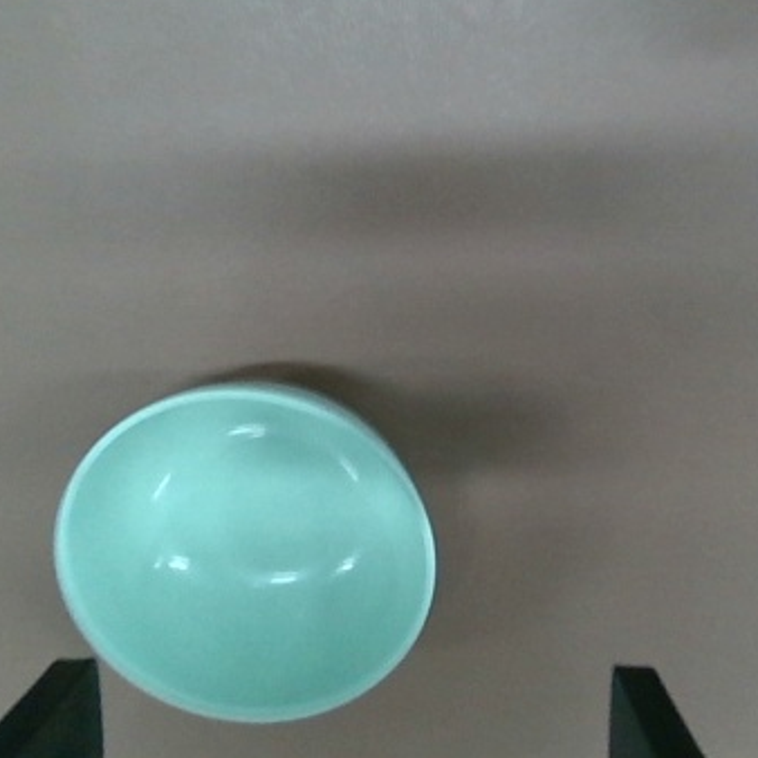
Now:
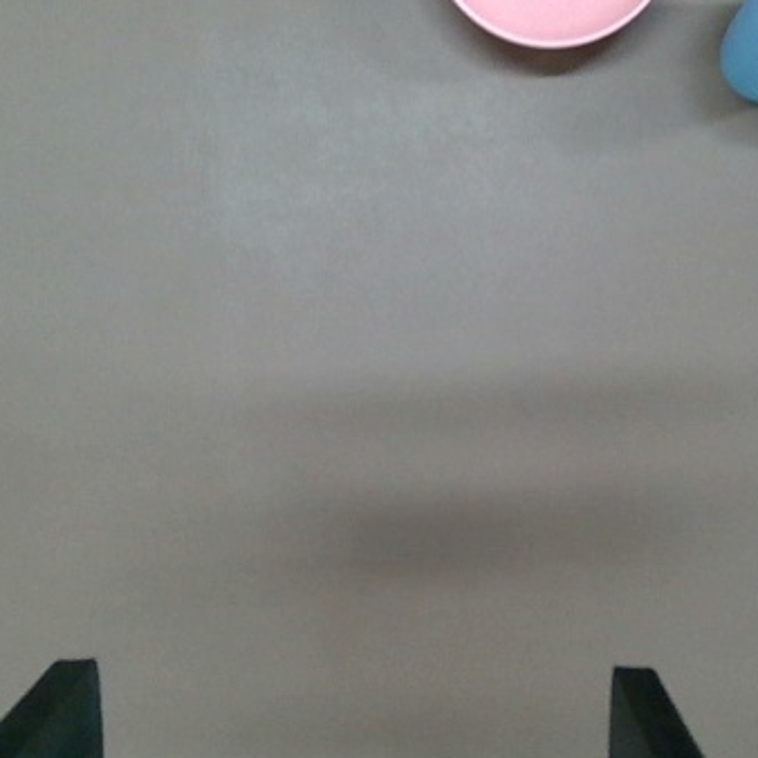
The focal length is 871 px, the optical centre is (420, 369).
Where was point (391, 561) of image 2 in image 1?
hidden
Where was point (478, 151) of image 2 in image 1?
[514, 49]
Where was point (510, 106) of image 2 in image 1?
out of view
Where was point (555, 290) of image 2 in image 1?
[629, 278]
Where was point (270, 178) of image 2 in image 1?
[163, 95]
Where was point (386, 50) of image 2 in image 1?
out of view
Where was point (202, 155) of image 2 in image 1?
[47, 56]
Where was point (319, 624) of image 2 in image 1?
[276, 732]
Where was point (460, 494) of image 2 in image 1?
[475, 570]
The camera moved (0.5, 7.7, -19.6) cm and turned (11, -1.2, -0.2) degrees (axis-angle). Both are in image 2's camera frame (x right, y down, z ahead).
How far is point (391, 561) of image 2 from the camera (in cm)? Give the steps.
Same point in image 1: hidden, so can't triangulate
Estimated depth ≈ 55.1 cm
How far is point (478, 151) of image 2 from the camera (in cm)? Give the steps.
Same point in image 1: (514, 49)
Lens distortion: small
Without the rotation = (514, 49) rotated by (-11, 1.2, 0.2) degrees = (528, 228)
Disparity in y = 228 − 151 = 77 px
Pixels from centre = 228 − 369 = -141 px
Depth = (focal length × move down − pixels from centre × move ahead) / disparity = (871 × 7.7 − (-141) × (-19.6)) / 77 = (6706.7 − 2763.6) / 77 = 3943.1 / 77 = 51.2 cm
